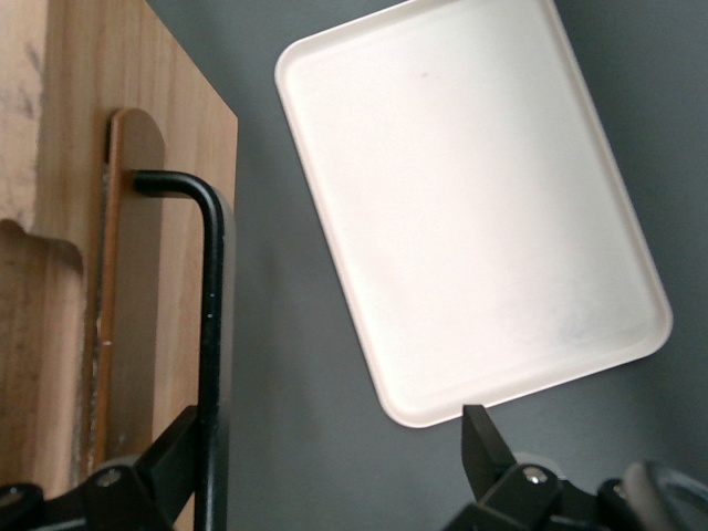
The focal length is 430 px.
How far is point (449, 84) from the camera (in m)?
0.397
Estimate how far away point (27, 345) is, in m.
0.116
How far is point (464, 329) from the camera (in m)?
0.385
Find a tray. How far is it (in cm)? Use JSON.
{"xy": [500, 279], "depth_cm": 38.5}
